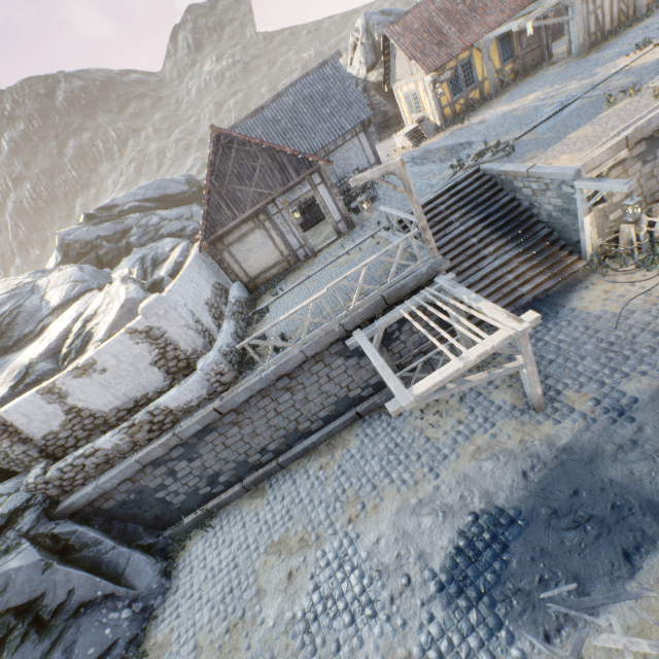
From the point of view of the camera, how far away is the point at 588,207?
32.0ft

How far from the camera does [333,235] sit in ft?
51.2

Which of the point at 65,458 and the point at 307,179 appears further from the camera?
the point at 307,179

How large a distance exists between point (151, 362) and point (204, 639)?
743cm

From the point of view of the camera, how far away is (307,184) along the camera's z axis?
44.1ft

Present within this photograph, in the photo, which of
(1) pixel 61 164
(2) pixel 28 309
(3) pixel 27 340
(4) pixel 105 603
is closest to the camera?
(4) pixel 105 603

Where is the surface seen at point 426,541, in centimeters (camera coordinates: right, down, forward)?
(222, 483, 753)

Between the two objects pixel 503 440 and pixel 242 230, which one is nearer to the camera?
pixel 503 440

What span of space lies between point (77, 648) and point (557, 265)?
1777 cm

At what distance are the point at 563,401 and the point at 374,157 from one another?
52.2 ft

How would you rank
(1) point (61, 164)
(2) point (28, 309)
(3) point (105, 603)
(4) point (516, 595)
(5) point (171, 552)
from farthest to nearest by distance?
(1) point (61, 164) → (2) point (28, 309) → (5) point (171, 552) → (3) point (105, 603) → (4) point (516, 595)

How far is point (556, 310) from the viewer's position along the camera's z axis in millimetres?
10305

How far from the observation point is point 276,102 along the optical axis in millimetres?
17531

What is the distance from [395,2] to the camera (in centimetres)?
7450

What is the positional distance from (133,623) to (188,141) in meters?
80.2

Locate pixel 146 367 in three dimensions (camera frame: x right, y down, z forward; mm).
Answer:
(-5586, 1149, 10070)

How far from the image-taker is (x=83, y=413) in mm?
10203

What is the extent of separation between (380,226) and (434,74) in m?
9.78

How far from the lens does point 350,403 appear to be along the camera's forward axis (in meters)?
10.9

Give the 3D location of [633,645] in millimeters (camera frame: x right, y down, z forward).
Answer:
(4715, 4890, 5105)

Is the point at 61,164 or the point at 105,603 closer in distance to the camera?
the point at 105,603

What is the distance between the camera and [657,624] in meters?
5.14

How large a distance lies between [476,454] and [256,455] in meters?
6.74
